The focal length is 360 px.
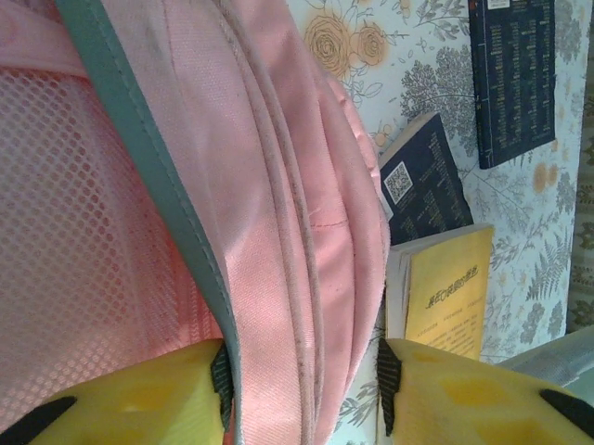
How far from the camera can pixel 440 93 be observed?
0.315m

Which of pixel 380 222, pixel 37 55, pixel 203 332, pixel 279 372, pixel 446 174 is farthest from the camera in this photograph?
pixel 446 174

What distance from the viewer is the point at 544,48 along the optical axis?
0.378 m

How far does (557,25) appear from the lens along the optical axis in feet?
1.418

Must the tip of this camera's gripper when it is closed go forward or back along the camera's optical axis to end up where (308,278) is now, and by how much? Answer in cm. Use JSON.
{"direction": "forward", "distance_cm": 6.3}

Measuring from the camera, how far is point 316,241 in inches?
6.59

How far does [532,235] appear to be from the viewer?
46.5cm

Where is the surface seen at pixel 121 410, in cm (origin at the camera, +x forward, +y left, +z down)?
(6.1, 3.1, 3.2)

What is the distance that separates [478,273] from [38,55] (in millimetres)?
359

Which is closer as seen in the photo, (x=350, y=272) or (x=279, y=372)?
(x=279, y=372)

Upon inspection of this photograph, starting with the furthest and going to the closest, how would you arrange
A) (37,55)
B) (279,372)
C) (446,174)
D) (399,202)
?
(446,174) → (399,202) → (279,372) → (37,55)

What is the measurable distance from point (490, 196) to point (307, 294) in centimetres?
31.6

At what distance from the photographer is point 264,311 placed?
126mm

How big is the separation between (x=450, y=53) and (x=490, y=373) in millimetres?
320

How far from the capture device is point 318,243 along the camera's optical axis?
16.8 centimetres

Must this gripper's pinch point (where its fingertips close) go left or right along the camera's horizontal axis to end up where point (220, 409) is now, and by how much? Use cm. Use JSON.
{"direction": "left", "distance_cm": 1.9}

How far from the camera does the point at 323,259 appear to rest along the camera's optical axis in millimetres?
172

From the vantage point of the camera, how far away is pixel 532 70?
14.71 inches

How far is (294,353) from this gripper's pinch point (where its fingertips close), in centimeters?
4.6

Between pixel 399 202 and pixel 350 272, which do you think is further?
pixel 399 202

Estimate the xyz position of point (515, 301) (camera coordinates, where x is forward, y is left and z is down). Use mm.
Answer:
(459, -276, 101)

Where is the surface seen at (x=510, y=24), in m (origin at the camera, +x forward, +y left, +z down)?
(0.344, -0.202, -0.191)

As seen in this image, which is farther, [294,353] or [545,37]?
[545,37]

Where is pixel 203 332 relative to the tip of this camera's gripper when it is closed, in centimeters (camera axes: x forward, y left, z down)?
(1.8, 3.2, 0.0)

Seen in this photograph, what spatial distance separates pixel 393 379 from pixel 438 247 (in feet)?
0.757

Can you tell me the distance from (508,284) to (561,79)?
0.273m

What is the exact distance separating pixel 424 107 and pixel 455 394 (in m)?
0.278
